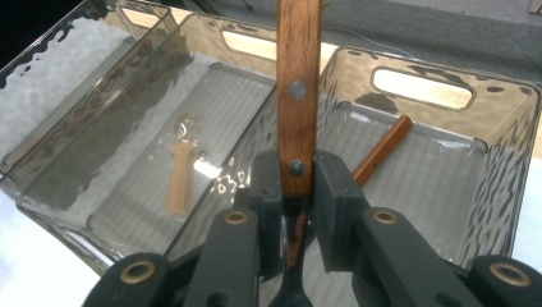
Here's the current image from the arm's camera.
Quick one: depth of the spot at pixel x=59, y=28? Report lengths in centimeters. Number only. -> 37.2
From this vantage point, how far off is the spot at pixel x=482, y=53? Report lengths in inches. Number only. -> 43.5
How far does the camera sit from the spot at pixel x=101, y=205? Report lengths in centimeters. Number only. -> 30.7
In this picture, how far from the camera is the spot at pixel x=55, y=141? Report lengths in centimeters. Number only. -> 27.5
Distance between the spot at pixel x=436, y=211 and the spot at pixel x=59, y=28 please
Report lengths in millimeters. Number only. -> 500
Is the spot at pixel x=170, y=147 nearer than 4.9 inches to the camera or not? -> No.
